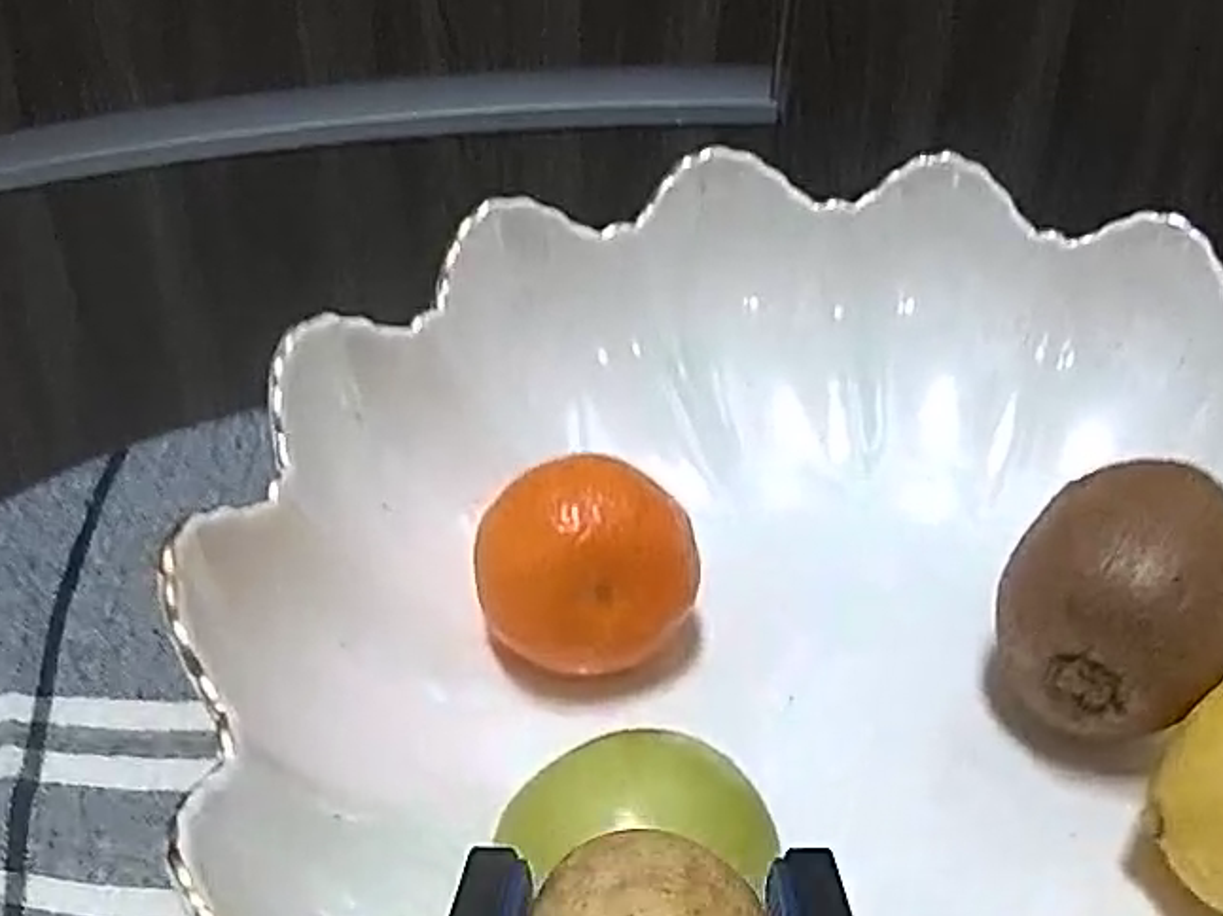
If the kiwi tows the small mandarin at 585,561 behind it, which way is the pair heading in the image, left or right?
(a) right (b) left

(a)

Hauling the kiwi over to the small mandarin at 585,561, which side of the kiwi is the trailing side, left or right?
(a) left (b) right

(b)

